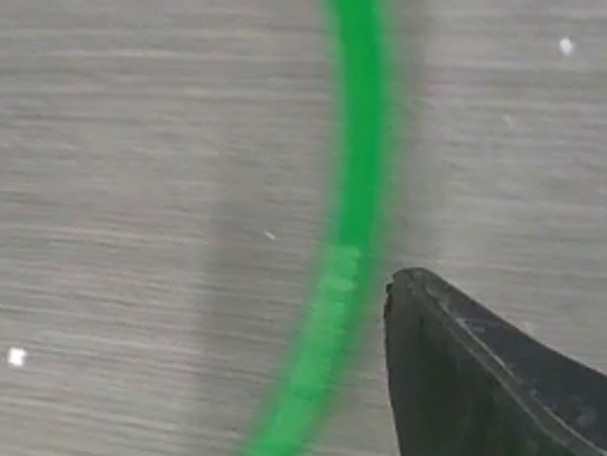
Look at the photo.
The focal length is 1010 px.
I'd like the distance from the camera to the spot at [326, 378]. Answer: 27.0 cm.
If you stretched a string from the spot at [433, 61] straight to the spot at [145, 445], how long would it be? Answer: 13.1 cm.
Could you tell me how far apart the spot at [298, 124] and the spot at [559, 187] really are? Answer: 7.0 cm.
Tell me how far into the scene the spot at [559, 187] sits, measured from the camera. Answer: 26.6 cm.
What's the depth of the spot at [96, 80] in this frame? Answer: 29.2 cm.
